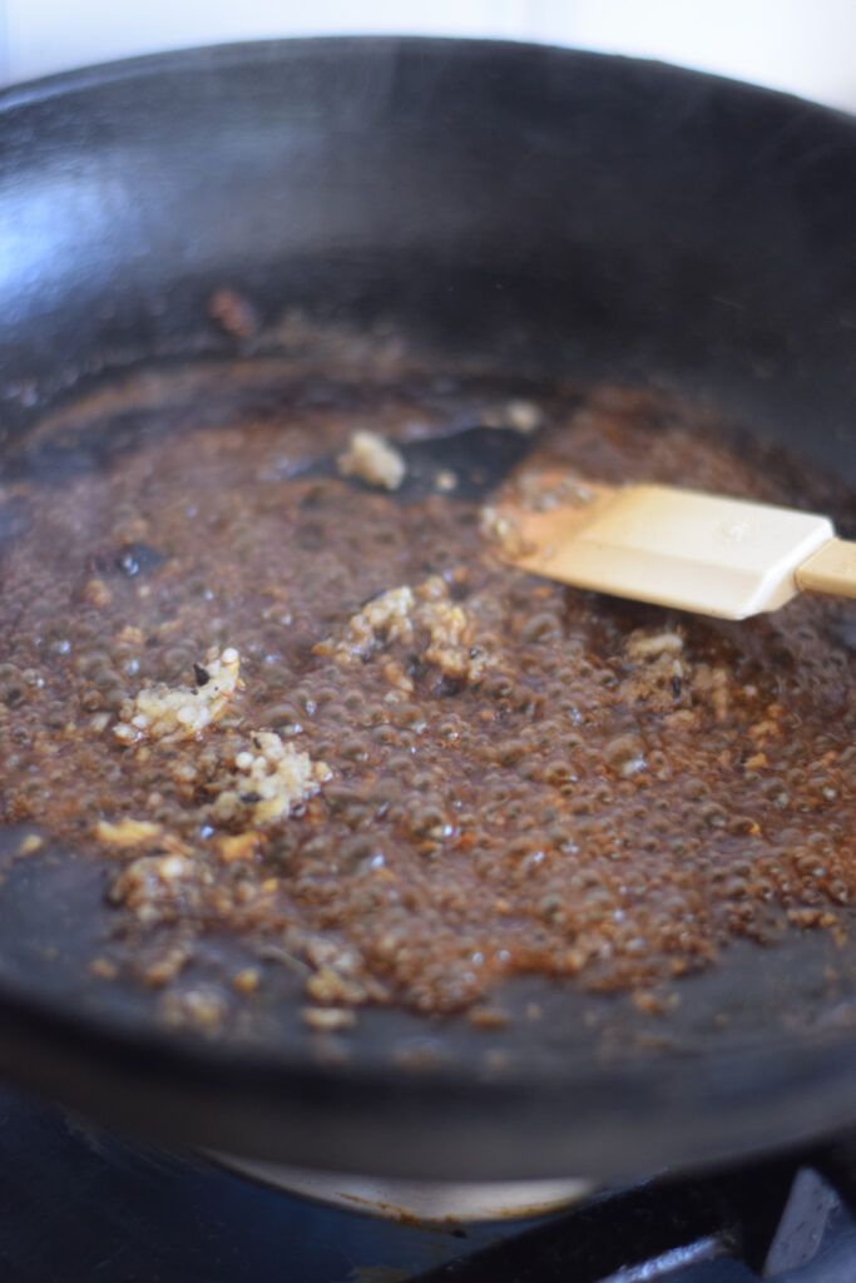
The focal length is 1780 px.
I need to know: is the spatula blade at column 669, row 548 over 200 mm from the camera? yes
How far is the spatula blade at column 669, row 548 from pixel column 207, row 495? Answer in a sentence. The vector from the spatula blade at column 669, row 548 to pixel column 207, row 495 has a length of 116 mm.
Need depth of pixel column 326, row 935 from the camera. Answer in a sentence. Measured from the camera, pixel column 326, row 935 is 344 mm away.
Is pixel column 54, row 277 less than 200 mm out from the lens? no
